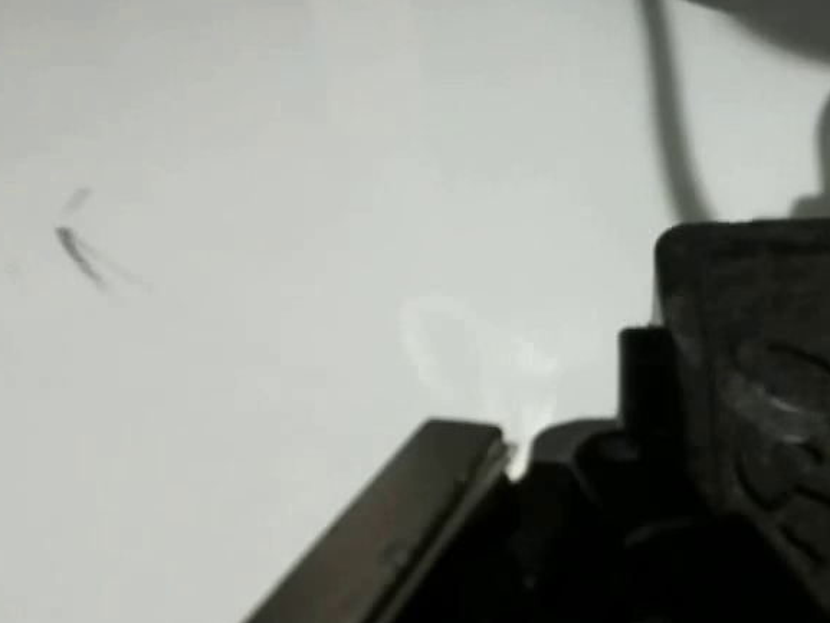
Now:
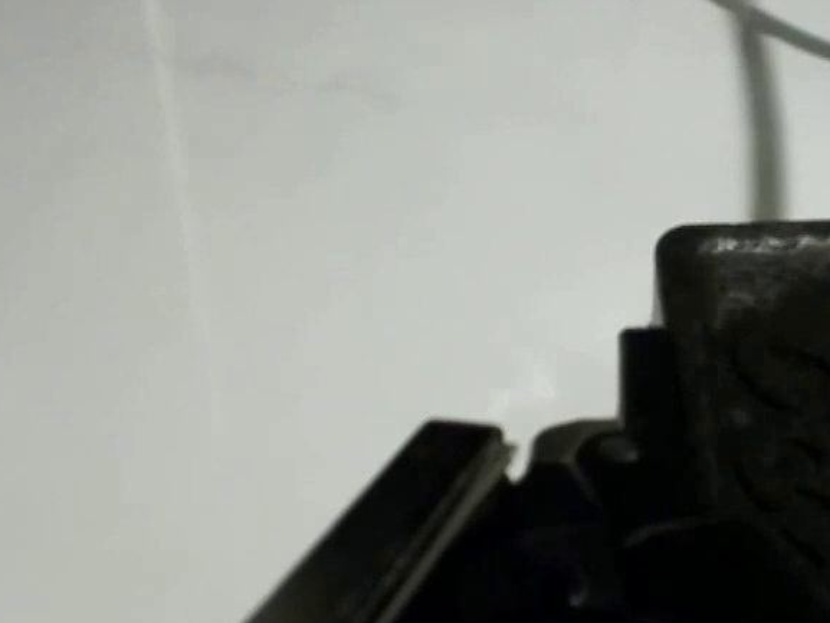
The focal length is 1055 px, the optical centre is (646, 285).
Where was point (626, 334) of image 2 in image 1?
on the gripper
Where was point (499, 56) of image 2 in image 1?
out of view
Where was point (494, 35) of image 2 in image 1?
out of view
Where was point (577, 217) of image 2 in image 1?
[37, 187]
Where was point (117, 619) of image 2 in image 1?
out of view
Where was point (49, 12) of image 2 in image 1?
out of view
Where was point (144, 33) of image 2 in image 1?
out of view
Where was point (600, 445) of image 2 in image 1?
on the gripper
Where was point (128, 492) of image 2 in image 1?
out of view
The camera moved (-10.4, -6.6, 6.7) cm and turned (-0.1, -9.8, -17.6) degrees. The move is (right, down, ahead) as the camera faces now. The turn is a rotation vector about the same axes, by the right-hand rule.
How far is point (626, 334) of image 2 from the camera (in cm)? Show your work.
Match in image 1: it moves with the camera, so can't triangulate
Estimated depth ≈ 15.7 cm
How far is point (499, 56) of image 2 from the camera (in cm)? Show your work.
Match in image 1: out of view, so can't triangulate
Estimated depth ≈ 39.2 cm
